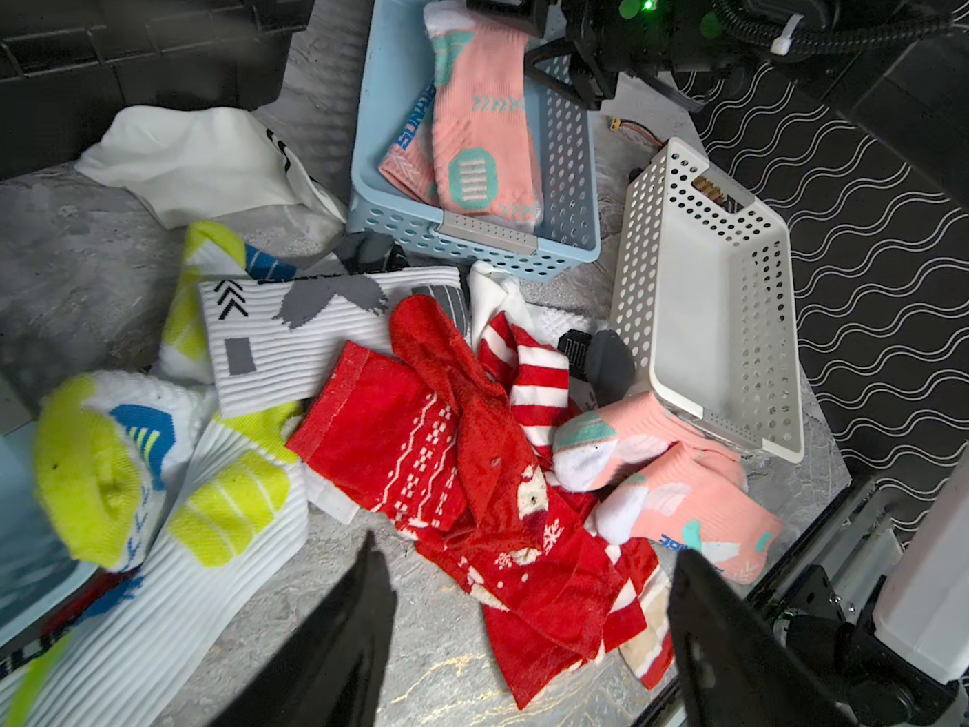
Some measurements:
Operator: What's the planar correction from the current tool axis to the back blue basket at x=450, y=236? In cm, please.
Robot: To line the gripper up with the back blue basket at x=450, y=236 in its own frame, it should move 6.7 centimeters left and 2.6 centimeters down.
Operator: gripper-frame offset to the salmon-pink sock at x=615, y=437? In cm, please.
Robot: Shift 6.3 centimeters right, 15.3 centimeters down and 21.9 centimeters forward.
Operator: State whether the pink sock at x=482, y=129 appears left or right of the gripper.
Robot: Left, as far as I can tell.
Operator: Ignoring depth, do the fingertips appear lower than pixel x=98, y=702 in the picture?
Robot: No.
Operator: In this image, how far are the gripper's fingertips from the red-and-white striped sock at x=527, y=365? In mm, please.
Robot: My estimate: 269 millimeters.
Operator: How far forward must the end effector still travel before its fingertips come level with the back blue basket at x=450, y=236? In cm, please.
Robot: 29.6 centimeters ahead.
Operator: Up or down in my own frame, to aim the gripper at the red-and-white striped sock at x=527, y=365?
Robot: You'd move down.
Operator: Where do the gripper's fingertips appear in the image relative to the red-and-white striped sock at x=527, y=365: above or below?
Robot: In the image, the gripper's fingertips are below the red-and-white striped sock at x=527, y=365.
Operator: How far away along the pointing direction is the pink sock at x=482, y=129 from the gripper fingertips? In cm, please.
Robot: Estimated 37.4 centimeters.
